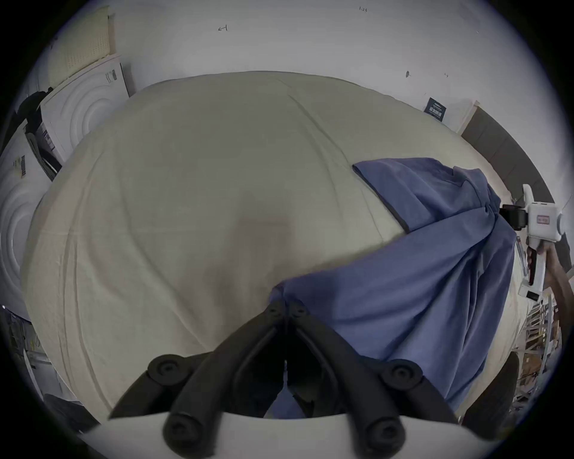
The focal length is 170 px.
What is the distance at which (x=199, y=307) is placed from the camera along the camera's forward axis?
0.103m

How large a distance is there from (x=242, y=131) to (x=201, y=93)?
0.983 feet

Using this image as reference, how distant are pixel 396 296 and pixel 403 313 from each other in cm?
1.9

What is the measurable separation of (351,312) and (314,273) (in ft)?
0.147

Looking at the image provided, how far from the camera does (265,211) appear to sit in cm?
14.1

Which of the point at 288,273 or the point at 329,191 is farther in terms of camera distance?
the point at 329,191

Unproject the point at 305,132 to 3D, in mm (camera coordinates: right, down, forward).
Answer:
(25, -137, 212)

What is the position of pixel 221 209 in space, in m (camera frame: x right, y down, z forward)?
(-0.056, -0.018, 0.138)

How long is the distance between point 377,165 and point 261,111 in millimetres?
207

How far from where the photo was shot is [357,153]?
0.200 metres

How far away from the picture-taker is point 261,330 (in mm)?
73

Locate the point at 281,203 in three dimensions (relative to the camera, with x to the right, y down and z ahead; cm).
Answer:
(-0.5, -2.3, 14.6)

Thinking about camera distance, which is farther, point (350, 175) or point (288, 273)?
point (350, 175)

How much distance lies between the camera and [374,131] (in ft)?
0.825

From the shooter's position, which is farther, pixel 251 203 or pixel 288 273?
pixel 251 203

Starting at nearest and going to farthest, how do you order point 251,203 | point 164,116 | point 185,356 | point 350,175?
point 185,356
point 251,203
point 350,175
point 164,116

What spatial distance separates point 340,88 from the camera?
44.8 centimetres

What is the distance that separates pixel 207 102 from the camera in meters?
0.265

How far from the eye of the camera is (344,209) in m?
0.153

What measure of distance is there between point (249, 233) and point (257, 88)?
421 mm

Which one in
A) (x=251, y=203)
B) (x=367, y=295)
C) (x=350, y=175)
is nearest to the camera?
(x=367, y=295)

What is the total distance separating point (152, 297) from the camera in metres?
0.097

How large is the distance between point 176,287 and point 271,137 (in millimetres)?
198
